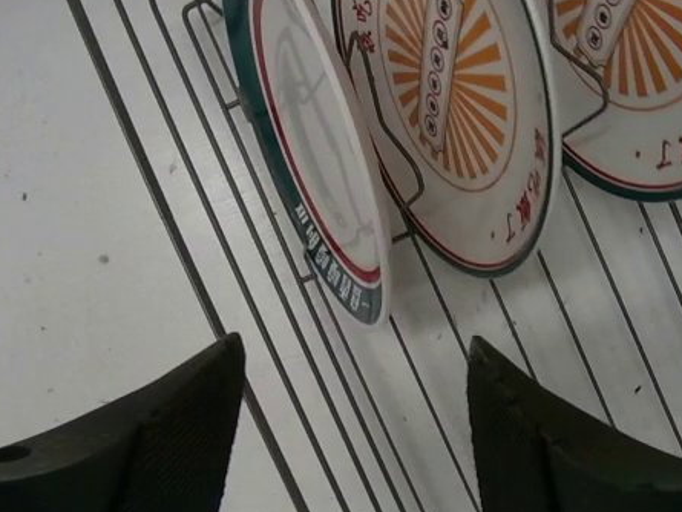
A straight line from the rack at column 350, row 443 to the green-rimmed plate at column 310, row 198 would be 16 cm long.
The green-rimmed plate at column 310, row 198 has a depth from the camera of 34 cm.
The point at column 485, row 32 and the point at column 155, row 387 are 18 cm apart.
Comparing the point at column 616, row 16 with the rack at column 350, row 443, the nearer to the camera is the point at column 616, row 16.
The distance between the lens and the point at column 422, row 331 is 36 cm.
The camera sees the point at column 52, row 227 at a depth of 40 cm.
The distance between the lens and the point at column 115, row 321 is 40 cm.
